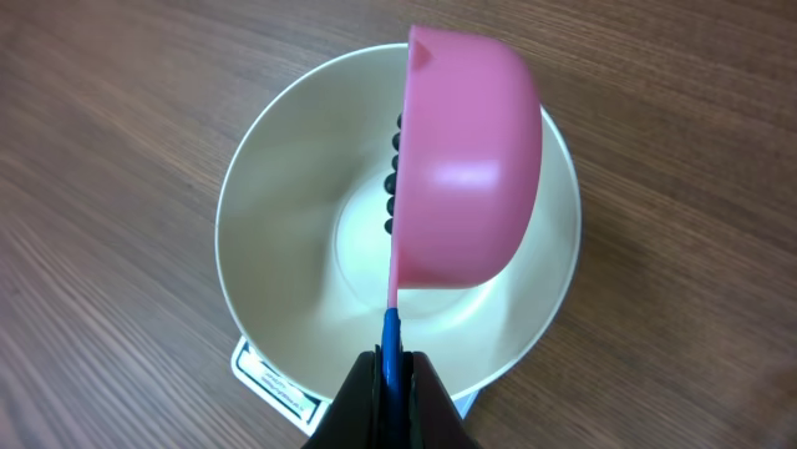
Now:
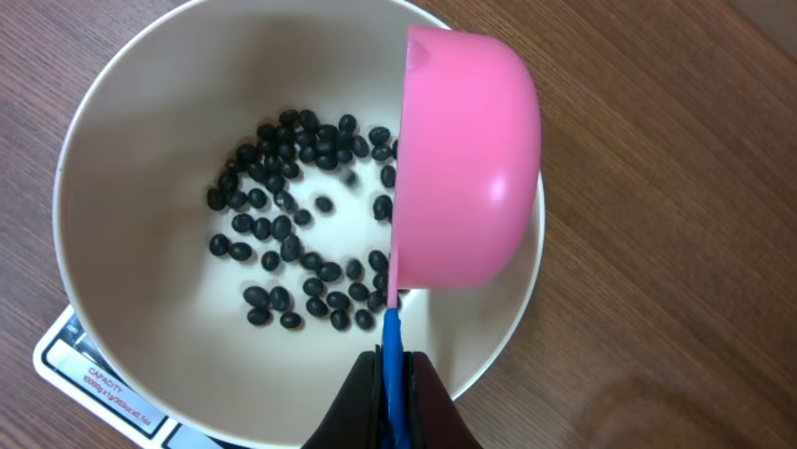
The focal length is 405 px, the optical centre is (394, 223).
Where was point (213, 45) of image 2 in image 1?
[299, 119]
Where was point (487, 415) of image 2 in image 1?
[611, 410]
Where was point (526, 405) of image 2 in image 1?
[658, 400]
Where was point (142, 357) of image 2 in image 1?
[276, 346]
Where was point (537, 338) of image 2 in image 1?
[658, 325]
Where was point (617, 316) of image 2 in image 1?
[767, 292]
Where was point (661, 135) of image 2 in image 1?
[794, 70]
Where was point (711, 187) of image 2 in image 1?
out of view
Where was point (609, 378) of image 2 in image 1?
[772, 367]
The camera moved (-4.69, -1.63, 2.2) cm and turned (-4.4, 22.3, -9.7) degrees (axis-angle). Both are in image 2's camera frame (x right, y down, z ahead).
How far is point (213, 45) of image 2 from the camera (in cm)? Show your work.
Match in image 1: (299, 119)
Lens distortion: small
Without the rotation = (299, 119) rotated by (4.4, -22.3, 9.7) degrees = (128, 29)
Disparity in x = 128 - 213 = -85 px
Pixels from centre = 128 - 394 = -266 px
Depth = (focal length · move right - pixels from centre · move ahead) / disparity = (405 · (-4.69) - (-266) · 2.2) / (-85) = (-1899.45 - (-585.2)) / (-85) = -1314.25 / (-85) = 15.5 cm
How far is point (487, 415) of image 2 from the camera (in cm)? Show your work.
Match in image 1: (611, 410)
Lens distortion: small
Without the rotation = (611, 410) rotated by (4.4, -22.3, 9.7) degrees = (406, 374)
Disparity in x = 406 - 487 = -81 px
Pixels from centre = 406 - 394 = 12 px
Depth = (focal length · move right - pixels from centre · move ahead) / disparity = (405 · (-4.69) - 12 · 2.2) / (-81) = (-1899.45 - 26.4) / (-81) = -1925.85 / (-81) = 23.8 cm
